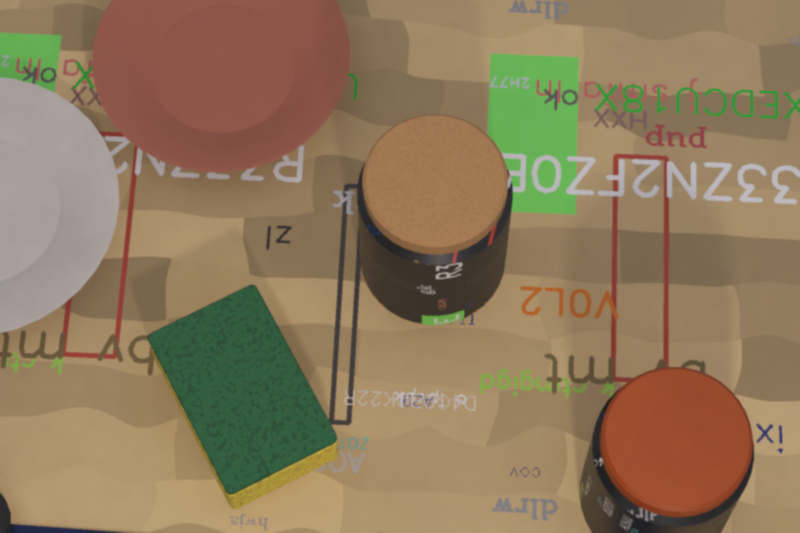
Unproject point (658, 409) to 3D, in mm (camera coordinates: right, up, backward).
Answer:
(139, -77, -1137)

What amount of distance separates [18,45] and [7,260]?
151mm

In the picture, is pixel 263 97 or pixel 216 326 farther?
pixel 263 97

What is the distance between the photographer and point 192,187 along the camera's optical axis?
131.6 centimetres

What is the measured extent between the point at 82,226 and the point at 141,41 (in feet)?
0.434

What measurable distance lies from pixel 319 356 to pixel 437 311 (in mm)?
79

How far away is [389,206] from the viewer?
117.7cm

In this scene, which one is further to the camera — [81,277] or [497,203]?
[81,277]

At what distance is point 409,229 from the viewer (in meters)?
1.171

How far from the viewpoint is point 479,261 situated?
47.32 inches

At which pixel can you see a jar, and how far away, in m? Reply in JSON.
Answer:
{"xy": [433, 218], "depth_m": 1.174}

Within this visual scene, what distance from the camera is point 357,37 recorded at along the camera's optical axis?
1.355 metres

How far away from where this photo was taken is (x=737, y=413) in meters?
1.136

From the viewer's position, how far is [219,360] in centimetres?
123.3

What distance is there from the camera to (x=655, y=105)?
1.336m

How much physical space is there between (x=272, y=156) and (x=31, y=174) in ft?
0.501

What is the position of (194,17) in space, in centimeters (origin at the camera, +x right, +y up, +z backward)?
(-13.2, 16.1, -135.6)

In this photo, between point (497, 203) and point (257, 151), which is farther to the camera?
point (257, 151)
